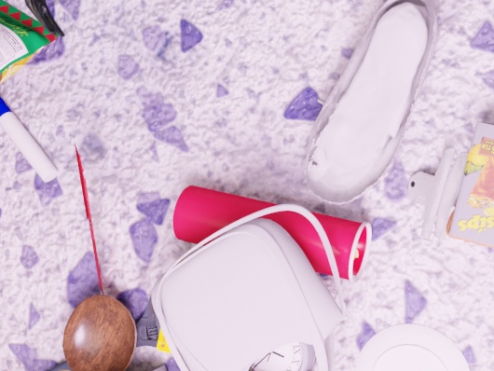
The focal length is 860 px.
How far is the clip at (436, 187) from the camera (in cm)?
93.1
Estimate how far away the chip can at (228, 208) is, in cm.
98.0
